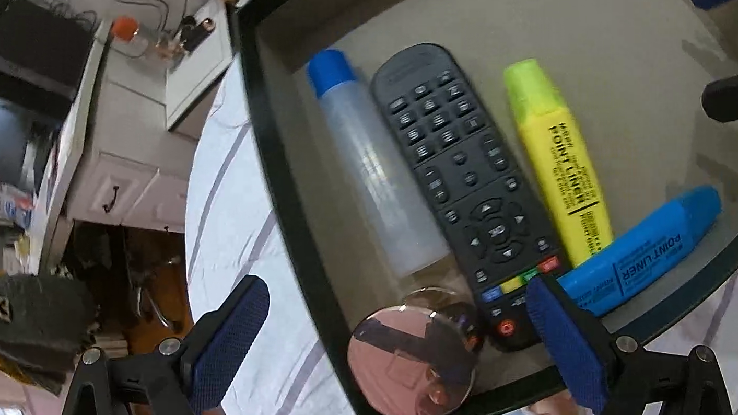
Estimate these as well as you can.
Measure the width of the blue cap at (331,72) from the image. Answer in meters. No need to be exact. 0.02 m
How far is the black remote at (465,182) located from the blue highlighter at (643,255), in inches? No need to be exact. 3 in
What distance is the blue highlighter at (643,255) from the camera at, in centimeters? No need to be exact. 10 cm
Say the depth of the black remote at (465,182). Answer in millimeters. 134 mm
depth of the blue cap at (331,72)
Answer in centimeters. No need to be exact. 16 cm
